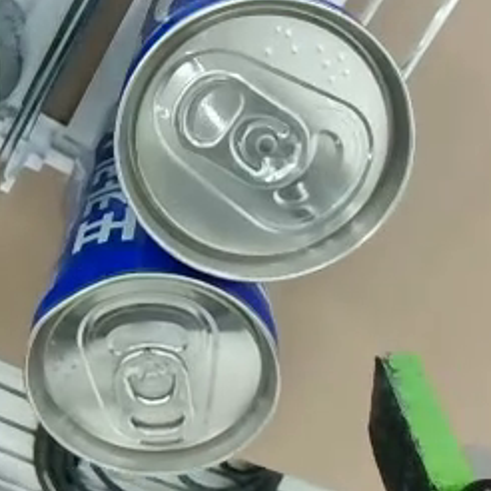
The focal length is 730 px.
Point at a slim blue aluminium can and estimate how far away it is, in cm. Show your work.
Position in the image: (266, 118)
Opposite edges: (129, 80), (410, 169)
Size in pixels = sqrt((410 - 129)^2 + (169 - 80)^2) = 295 px
Actual size: about 5.1 cm
Distance = focal length * actual size / size in pixels = 730 * 5.1 / 295 = 12.6 cm
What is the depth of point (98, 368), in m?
0.14
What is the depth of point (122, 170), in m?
0.12
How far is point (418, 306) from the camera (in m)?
0.30
